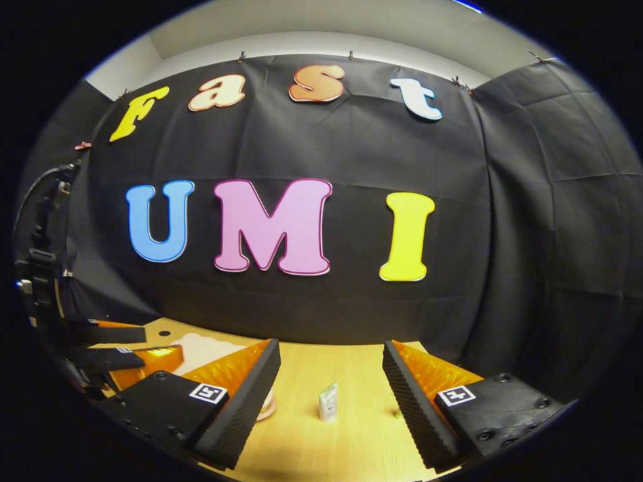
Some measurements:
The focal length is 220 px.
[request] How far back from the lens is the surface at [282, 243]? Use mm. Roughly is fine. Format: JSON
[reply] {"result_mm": 624}
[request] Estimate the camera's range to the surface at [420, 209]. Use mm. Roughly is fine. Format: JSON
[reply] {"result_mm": 643}
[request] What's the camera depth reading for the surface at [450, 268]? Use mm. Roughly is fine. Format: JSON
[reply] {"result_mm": 663}
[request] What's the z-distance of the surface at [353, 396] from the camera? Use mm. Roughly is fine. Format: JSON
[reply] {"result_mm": 416}
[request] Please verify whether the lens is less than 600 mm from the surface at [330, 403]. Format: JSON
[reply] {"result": true}
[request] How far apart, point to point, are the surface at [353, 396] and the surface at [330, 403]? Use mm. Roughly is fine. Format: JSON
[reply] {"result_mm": 178}
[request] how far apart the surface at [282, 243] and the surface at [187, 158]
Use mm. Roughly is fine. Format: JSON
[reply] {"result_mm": 478}
